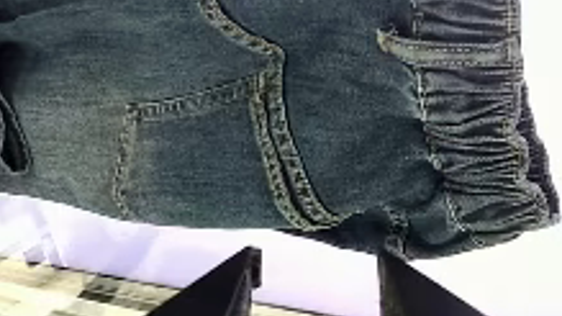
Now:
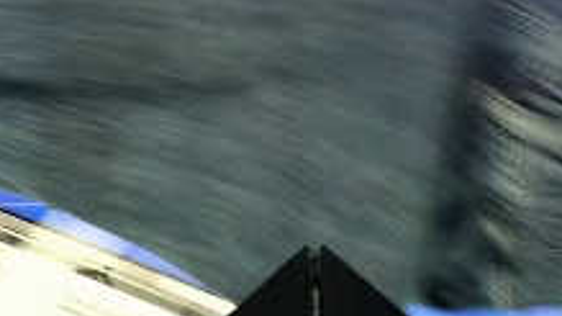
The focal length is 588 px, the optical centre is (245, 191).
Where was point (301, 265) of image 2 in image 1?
on the gripper
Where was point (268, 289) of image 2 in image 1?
on the gripper
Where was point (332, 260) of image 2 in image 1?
on the gripper
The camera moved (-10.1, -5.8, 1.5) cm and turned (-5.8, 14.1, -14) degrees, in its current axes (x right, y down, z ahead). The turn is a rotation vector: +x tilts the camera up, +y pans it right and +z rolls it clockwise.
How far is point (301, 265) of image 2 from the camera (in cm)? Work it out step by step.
In image 1: it moves with the camera, so can't triangulate
Depth: about 14.9 cm
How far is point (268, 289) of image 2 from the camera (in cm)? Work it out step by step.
In image 1: it moves with the camera, so can't triangulate
Depth: about 13.5 cm
